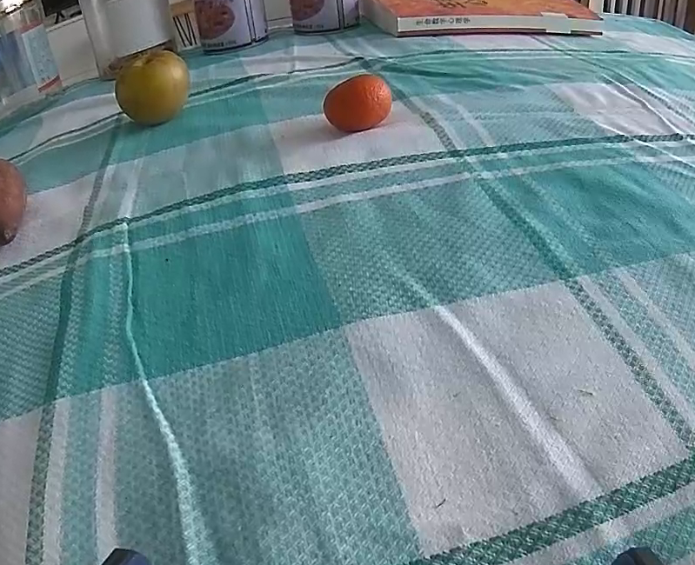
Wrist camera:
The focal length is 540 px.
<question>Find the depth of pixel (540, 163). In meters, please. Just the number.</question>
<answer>0.234</answer>
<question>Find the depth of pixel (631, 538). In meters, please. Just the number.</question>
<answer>0.099</answer>
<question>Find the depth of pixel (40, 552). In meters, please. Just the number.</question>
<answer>0.108</answer>
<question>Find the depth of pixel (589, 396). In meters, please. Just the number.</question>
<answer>0.132</answer>
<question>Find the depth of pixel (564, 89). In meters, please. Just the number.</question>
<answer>0.309</answer>
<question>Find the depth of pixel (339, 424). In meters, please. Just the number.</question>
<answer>0.132</answer>
